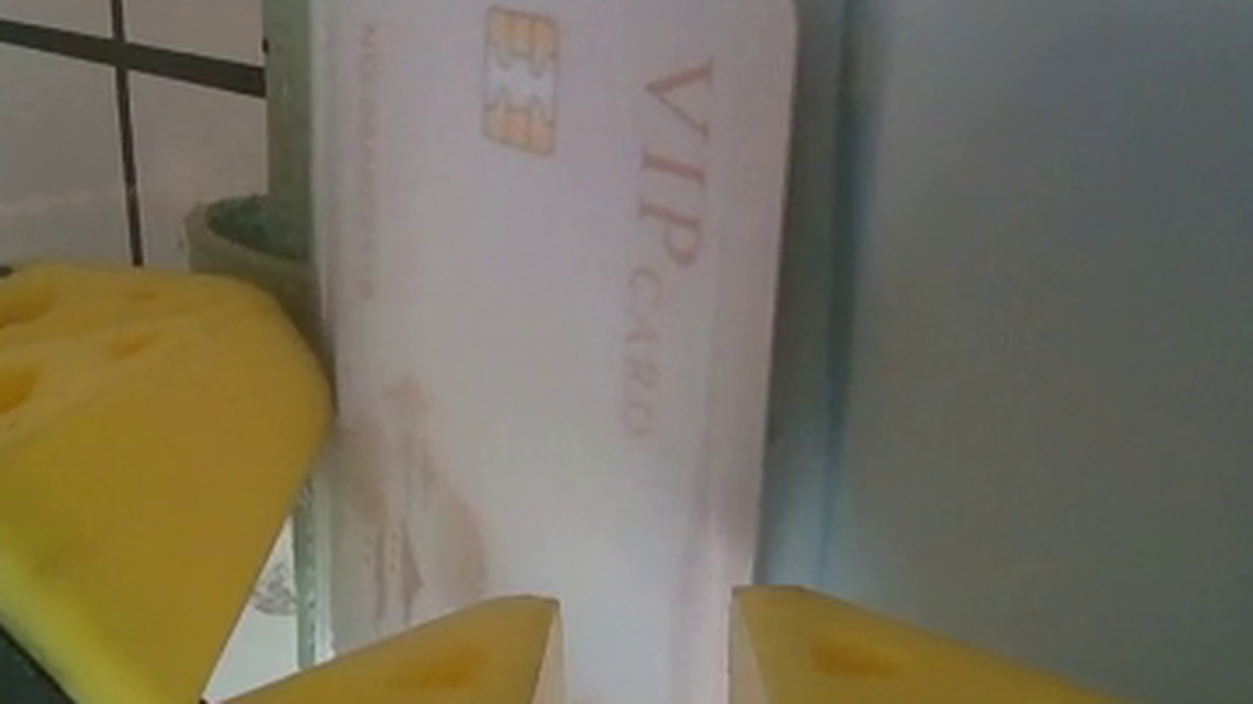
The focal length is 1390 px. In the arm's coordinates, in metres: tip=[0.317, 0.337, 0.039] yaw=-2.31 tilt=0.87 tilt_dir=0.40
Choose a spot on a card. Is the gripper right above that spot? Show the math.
Card: pixel (586, 243)
Spot straight below the gripper: (810, 584)
Offset right in the picture ≈ -0.018 m
Offset up in the picture ≈ 0.024 m
Picture right, in the arm's axes = (cos(yaw), sin(yaw)) = (cos(-2.31), sin(-2.31)) = (-0.674, -0.739)
Picture up, in the arm's axes = (-sin(yaw), cos(yaw)) = (0.739, -0.674)
Move = offset right · picture right + offset up · picture up = -0.018 · (-0.674, -0.739) + 0.024 · (0.739, -0.674) = (0.030, -0.003) m
New position = tip + move = (0.317, 0.337) + (0.030, -0.003) = (0.347, 0.334) m
Distance to move = √(0.030² + (-0.003)²) = 0.030 m
Lined up (within 0.02 m)? 0.030 ≥ 0.02, so no
